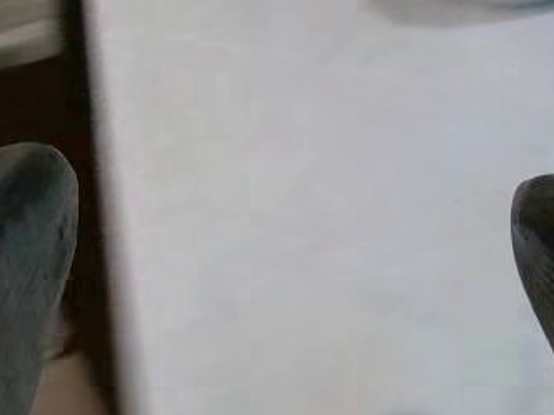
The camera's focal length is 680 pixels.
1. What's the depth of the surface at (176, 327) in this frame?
18.9 centimetres
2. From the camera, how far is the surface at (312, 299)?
19.2 centimetres
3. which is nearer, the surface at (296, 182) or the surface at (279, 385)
the surface at (279, 385)
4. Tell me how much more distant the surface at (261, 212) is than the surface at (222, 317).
3.4 centimetres
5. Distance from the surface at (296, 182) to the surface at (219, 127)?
5.1 centimetres
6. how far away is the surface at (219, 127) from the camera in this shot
26.9 centimetres
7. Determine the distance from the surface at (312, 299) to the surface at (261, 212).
4.3 centimetres
